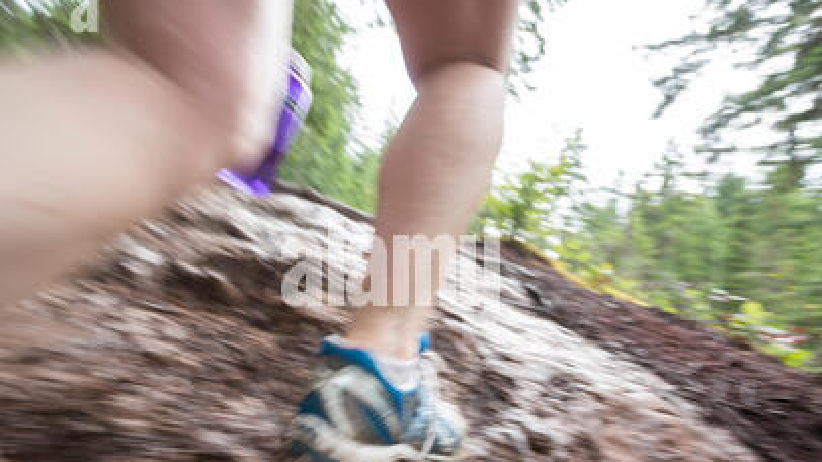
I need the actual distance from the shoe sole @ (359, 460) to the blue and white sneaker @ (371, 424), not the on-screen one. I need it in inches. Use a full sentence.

The Euclidean distance from the shoe sole @ (359, 460) to the blue and white sneaker @ (371, 424) measures 1.7 in.

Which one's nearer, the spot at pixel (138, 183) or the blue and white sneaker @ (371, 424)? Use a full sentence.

Of the spot at pixel (138, 183) and the blue and white sneaker @ (371, 424), the camera is closer to the spot at pixel (138, 183).

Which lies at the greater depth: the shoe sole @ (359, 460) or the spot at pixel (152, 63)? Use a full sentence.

Of the pair the shoe sole @ (359, 460) and the spot at pixel (152, 63), the one farther out is the shoe sole @ (359, 460).

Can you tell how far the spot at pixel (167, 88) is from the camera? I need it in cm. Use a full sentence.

The z-distance from the camera to the spot at pixel (167, 88) is 40.9 cm.

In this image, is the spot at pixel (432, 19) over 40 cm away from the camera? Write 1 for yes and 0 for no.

1

